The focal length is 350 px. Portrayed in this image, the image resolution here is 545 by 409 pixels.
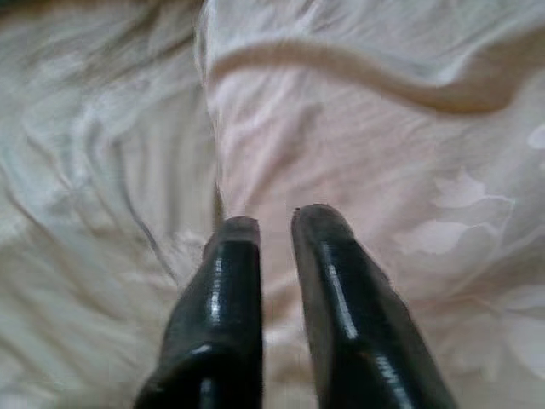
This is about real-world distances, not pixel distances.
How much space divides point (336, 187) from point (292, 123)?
0.204ft

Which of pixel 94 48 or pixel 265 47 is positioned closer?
pixel 265 47

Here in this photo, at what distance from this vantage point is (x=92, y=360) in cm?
34.1

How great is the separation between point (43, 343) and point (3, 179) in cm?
26.3

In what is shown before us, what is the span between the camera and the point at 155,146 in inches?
16.74

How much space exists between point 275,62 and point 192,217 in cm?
17.9

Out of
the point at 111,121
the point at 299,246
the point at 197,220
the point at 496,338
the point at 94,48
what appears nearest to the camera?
the point at 299,246

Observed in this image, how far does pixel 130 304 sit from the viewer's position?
13.72 inches

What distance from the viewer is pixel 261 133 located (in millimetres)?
243

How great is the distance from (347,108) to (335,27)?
0.081 meters

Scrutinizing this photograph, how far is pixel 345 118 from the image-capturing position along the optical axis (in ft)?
0.717

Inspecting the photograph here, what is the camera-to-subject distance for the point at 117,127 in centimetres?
46.2

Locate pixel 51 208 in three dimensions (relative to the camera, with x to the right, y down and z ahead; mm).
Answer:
(-279, 11, 430)

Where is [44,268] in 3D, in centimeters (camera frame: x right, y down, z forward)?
(-26.6, 8.1, 39.9)

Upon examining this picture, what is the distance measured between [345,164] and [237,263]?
0.149 metres

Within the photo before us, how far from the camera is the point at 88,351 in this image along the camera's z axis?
34.4cm

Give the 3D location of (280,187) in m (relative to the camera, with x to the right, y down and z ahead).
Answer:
(0.006, -0.008, 0.217)

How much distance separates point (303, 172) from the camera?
21.5 centimetres

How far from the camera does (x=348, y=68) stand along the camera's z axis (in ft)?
0.771

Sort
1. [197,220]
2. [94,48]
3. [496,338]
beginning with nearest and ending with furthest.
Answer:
1. [496,338]
2. [197,220]
3. [94,48]

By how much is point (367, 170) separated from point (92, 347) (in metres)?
0.325

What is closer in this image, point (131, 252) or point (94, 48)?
point (131, 252)

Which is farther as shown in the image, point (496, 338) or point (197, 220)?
point (197, 220)
